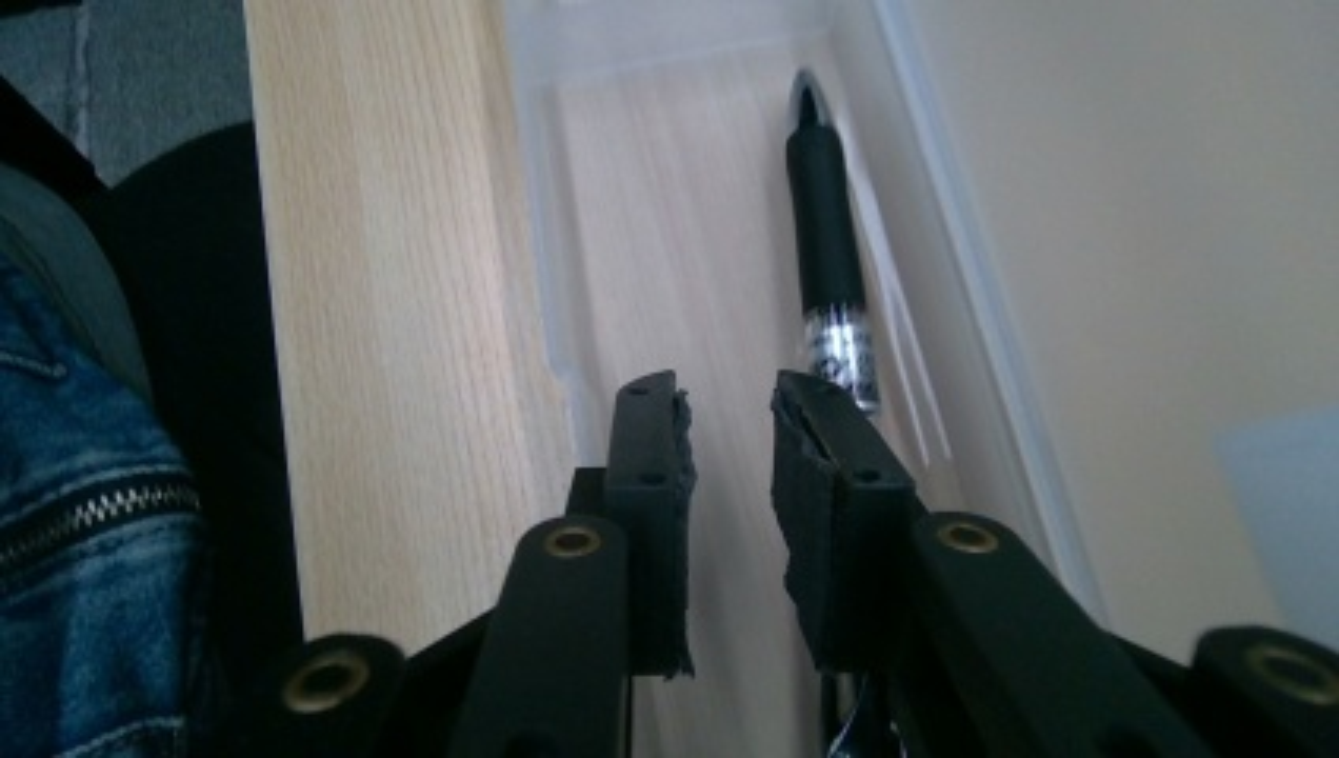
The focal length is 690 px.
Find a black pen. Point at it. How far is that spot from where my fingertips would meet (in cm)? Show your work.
Where the fingertips would meet: at (722, 418), depth ≈ 11.2 cm
Black pen: at (838, 342), depth ≈ 11.8 cm
Forward = object depth − fingertip depth = 11.8 − 11.2 = 0.6 cm
Right of the fingertips ≈ 2.0 cm
Down from the fingertips ≈ -1.3 cm
Distance = √(forward² + right² + down²) = √(0.6² + 2.0² + (-1.3)²) = 2.5 cm
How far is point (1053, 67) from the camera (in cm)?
14.9
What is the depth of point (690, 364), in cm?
13.4
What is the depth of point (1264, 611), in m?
0.117
